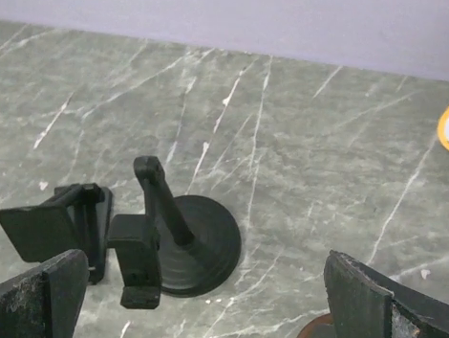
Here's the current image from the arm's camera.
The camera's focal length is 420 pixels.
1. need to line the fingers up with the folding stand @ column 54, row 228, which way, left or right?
left
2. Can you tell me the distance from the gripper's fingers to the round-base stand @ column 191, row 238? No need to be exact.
about 27 cm
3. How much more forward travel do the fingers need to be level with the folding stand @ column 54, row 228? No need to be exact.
about 15 cm
